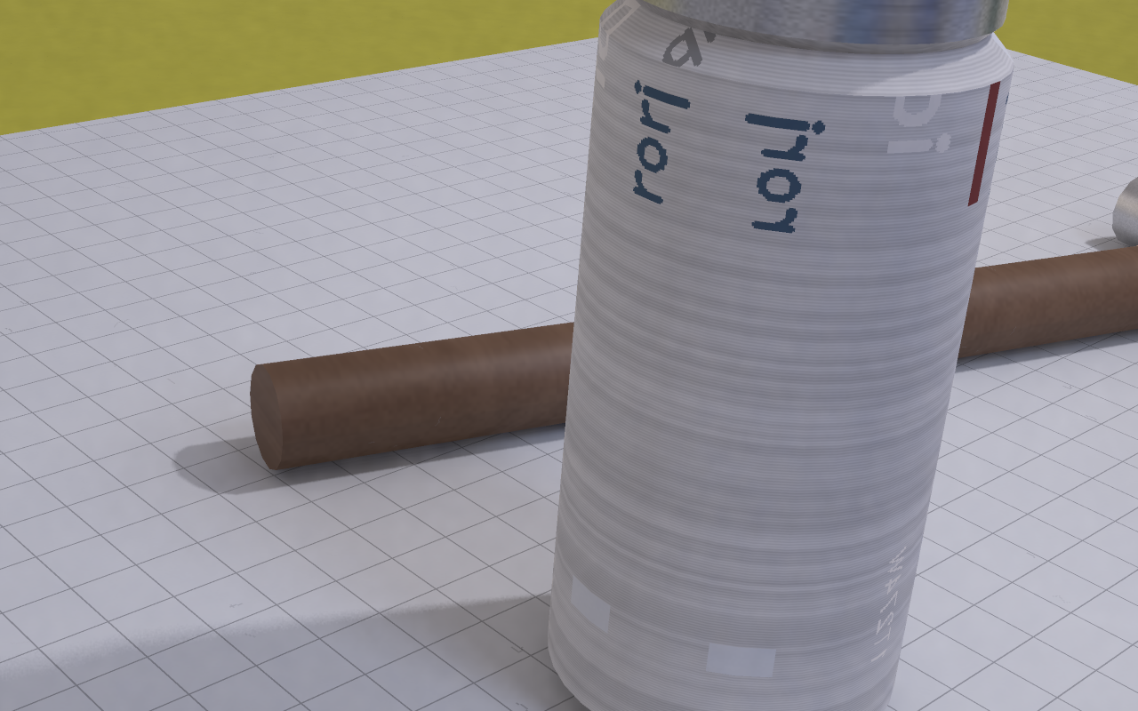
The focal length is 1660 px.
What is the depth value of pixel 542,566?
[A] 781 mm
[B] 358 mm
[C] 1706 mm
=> B
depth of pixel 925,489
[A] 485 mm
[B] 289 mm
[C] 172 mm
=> B
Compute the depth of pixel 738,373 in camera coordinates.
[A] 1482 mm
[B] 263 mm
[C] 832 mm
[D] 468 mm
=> B
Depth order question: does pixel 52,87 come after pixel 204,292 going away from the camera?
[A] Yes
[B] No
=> A
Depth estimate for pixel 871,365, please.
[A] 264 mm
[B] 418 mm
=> A
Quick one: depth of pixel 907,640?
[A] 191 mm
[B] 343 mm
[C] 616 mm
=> B
